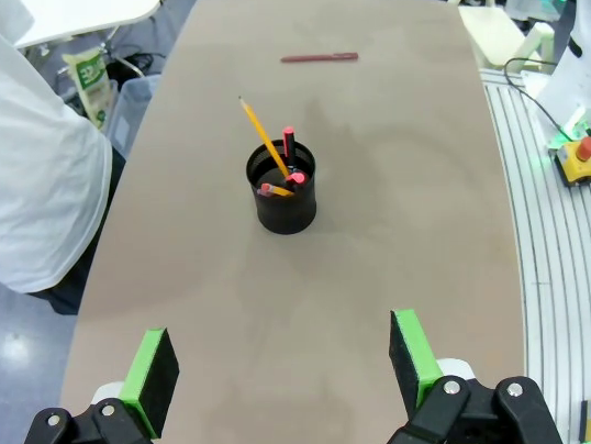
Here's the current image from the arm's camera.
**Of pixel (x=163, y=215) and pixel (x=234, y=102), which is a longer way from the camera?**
pixel (x=234, y=102)

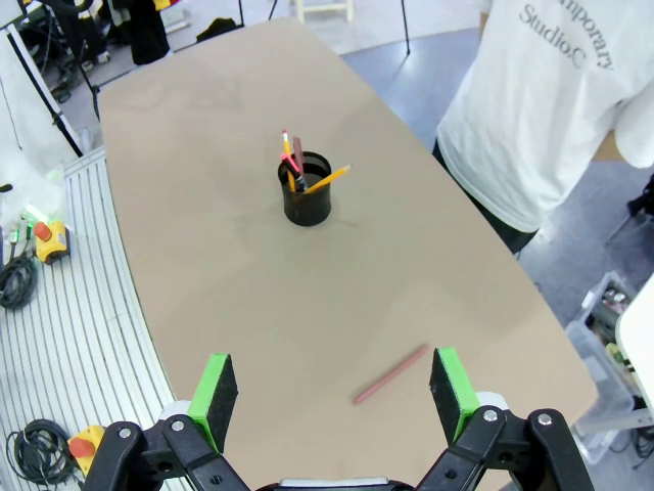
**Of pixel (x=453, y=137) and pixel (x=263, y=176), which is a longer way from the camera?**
pixel (x=453, y=137)

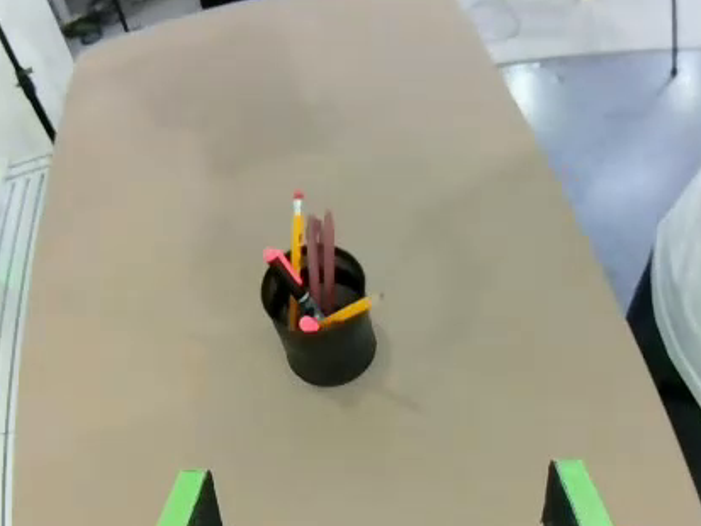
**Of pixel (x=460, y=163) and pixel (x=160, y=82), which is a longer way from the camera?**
pixel (x=160, y=82)

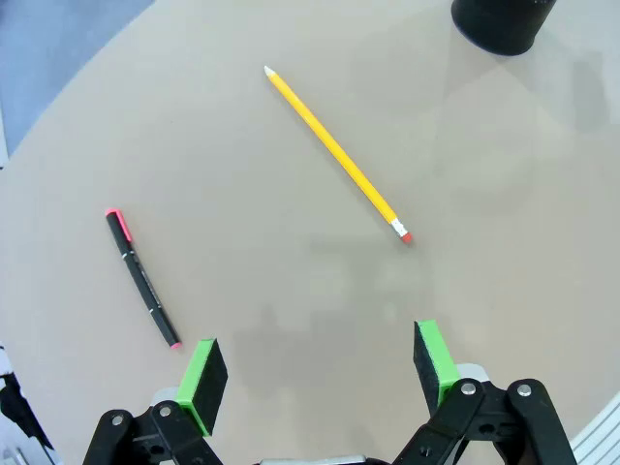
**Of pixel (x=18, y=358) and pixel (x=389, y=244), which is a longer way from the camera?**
pixel (x=18, y=358)

